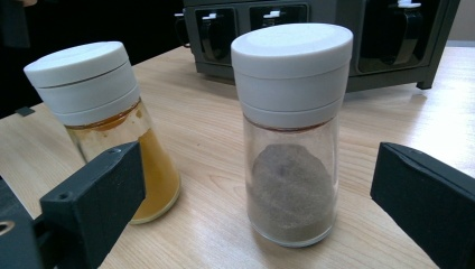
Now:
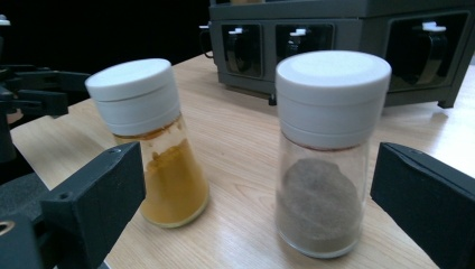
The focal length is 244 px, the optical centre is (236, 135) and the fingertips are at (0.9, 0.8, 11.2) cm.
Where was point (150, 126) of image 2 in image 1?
[103, 113]
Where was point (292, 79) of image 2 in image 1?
[245, 51]
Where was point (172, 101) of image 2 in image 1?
[127, 85]
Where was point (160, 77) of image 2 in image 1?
[109, 59]
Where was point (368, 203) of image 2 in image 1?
[341, 186]
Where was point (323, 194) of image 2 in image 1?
[293, 180]
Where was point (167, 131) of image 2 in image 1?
[125, 120]
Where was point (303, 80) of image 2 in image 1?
[256, 51]
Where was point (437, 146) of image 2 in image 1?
[416, 127]
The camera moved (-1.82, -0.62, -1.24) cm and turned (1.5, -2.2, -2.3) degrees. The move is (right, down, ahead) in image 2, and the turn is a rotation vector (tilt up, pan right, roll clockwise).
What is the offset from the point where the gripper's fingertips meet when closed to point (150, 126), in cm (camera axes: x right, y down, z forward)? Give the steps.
In image 1: (103, 113)
Lens distortion: small
Without the rotation = (103, 113) rotated by (-1.5, 2.2, 2.3) degrees = (116, 115)
Parallax in x = 116 - 150 = -34 px
Pixels from centre = 116 - 236 = -120 px
Depth = (focal length * move right - pixels from centre * move ahead) / parallax = (244 * (-1.82) - (-120) * (-1.24)) / (-34) = (-444.08 - 148.8) / (-34) = -592.88 / (-34) = 17.4 cm
Right of the camera = (x - centre x) * depth / focal length = (150 - 236) * 17.4 / 244 = -6.1 cm
Down from the camera = (y - centre y) * depth / focal length = (126 - 135) * 17.4 / 244 = -0.6 cm
Offset = (right, down, depth) - fingertips = (-6.1, -0.6, 17.4) - (0.9, 0.8, 11.2) = (-7.0, -1.4, 6.2) cm
Between the fingers? no
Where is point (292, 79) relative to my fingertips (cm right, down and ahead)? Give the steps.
In image 1: (245, 51)
Lens distortion: small
Without the rotation = (245, 51) rotated by (-1.5, 2.2, 2.3) degrees = (257, 59)
Parallax in x = 257 - 292 = -35 px
Pixels from centre = 257 - 236 = 21 px
Depth = (focal length * move right - pixels from centre * move ahead) / parallax = (244 * (-1.82) - 21 * (-1.24)) / (-35) = (-444.08 - (-26.04)) / (-35) = -418.04 / (-35) = 11.9 cm
Right of the camera = (x - centre x) * depth / focal length = (292 - 236) * 11.9 / 244 = 2.7 cm
Down from the camera = (y - centre y) * depth / focal length = (79 - 135) * 11.9 / 244 = -2.7 cm
Offset = (right, down, depth) - fingertips = (2.7, -2.7, 11.9) - (0.9, 0.8, 11.2) = (1.8, -3.5, 0.7) cm
Between the fingers? no
